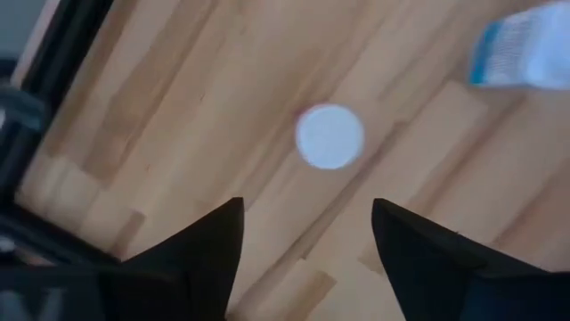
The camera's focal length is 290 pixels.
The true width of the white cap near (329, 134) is 4.0cm.
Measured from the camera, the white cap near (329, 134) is 16.8cm away.
